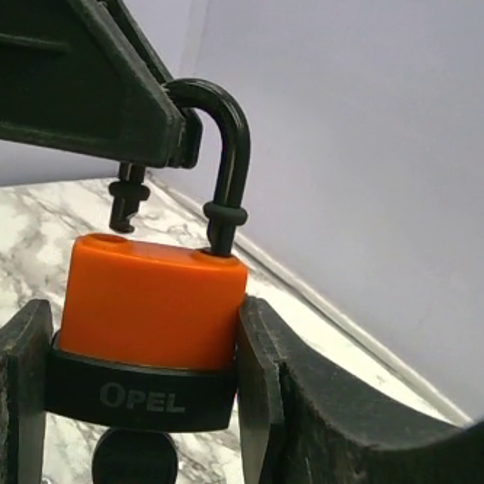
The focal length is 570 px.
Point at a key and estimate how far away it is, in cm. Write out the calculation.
Pixel: (130, 460)
Edge pixels: (91, 466), (177, 473)
Apparent span = sqrt((177 - 91)**2 + (473 - 466)**2) = 86 px
Actual span ~ 2.1 cm
Distance = focal length * actual span / apparent span = 570 * 2.1 / 86 = 13.9 cm
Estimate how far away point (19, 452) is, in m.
0.099
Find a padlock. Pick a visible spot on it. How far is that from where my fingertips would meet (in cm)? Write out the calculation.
Where the fingertips would meet: pixel (146, 308), depth ~ 14.9 cm
Padlock: pixel (143, 355), depth ~ 13.1 cm
Ahead = object depth - fingertip depth = 13.1 - 14.9 = -1.8 cm
Right of the fingertips ~ 0.0 cm
Down from the fingertips ~ 0.8 cm
Total distance = sqrt(ahead**2 + right**2 + down**2) = sqrt((-1.8)**2 + 0.0**2 + 0.8**2) = 2.0 cm
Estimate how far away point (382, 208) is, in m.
0.670
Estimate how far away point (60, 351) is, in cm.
13.0
